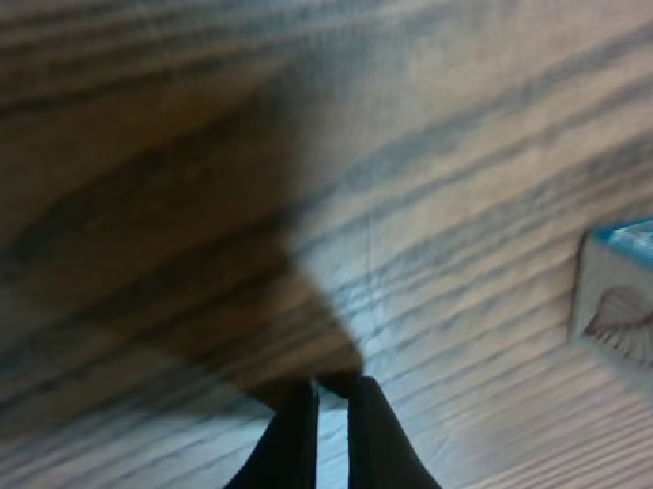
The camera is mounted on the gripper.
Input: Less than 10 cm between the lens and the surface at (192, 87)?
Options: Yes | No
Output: Yes
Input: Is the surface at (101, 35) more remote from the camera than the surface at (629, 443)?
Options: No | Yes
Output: No
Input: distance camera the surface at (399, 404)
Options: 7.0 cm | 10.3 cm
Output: 10.3 cm
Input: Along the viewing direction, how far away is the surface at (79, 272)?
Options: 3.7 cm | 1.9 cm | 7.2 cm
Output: 7.2 cm
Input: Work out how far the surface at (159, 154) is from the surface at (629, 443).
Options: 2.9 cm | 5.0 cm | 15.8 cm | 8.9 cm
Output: 15.8 cm
